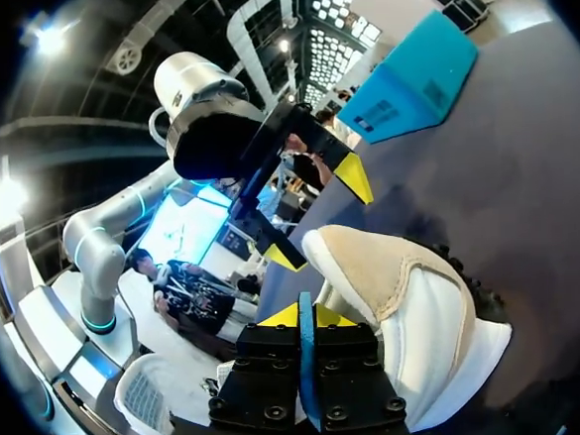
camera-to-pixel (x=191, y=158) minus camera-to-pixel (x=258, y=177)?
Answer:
Around -0.05 metres
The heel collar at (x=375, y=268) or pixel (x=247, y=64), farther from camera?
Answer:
Pixel (x=247, y=64)
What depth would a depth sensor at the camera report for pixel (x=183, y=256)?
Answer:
Around 1.80 metres
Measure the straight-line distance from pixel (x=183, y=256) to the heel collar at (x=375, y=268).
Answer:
Around 2.06 metres
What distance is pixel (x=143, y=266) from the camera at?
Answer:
Around 1.35 metres
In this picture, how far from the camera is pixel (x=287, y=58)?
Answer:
Around 6.25 metres
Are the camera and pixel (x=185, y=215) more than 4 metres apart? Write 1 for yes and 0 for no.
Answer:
0
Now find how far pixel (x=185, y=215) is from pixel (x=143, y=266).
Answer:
Around 0.65 metres
